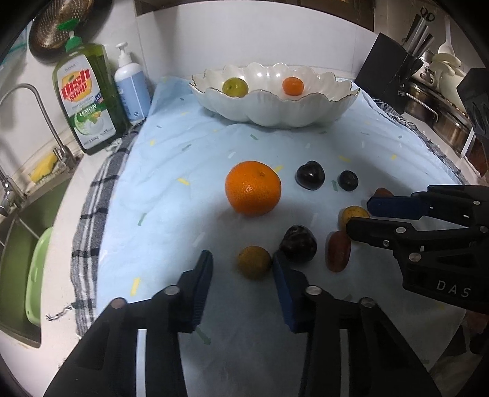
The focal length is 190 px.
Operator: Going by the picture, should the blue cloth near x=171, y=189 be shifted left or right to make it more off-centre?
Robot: left
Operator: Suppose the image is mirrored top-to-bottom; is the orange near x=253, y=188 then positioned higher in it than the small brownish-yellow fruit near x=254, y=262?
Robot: no
